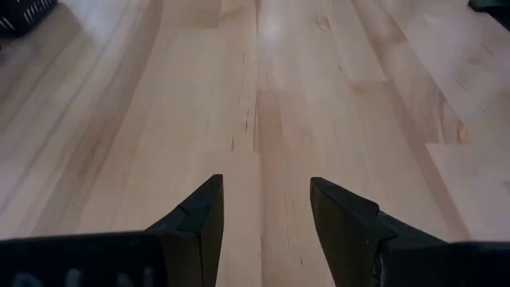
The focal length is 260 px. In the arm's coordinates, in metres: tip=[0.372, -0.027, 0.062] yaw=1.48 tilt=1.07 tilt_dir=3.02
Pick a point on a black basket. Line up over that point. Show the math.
Black basket: pixel (20, 13)
Spot straight below the gripper: (269, 244)
Offset right in the image ≈ -0.248 m
Offset up in the image ≈ 0.214 m
Image right, in the arm's axes = (cos(yaw), sin(yaw)) = (cos(1.48), sin(1.48)) = (0.091, 0.996)
Image up, in the arm's axes = (-sin(yaw), cos(yaw)) = (-0.996, 0.091)
Move = offset right · image right + offset up · image up = -0.248 · (0.091, 0.996) + 0.214 · (-0.996, 0.091) = (-0.236, -0.228) m
Goal = tip + move = (0.372, -0.027) + (-0.236, -0.228) = (0.136, -0.255) m
Distance to move = √((-0.236)² + (-0.228)²) = 0.328 m
Already lined up (within 0.02 m)? 0.328 ≥ 0.02, so no
